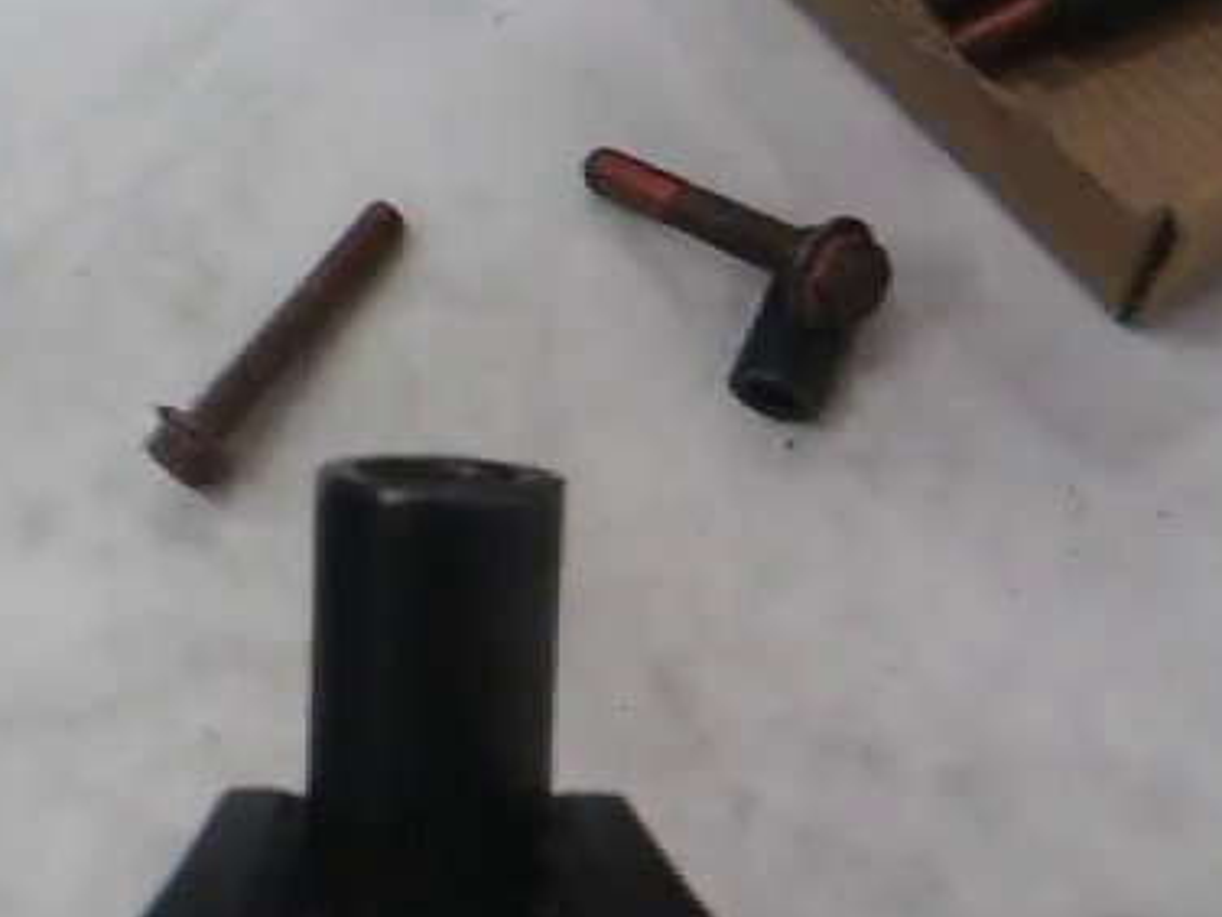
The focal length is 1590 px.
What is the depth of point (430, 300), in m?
0.357
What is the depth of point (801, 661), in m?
0.307
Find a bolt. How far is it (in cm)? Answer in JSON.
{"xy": [186, 440], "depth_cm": 33.7}
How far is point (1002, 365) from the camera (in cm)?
32.1
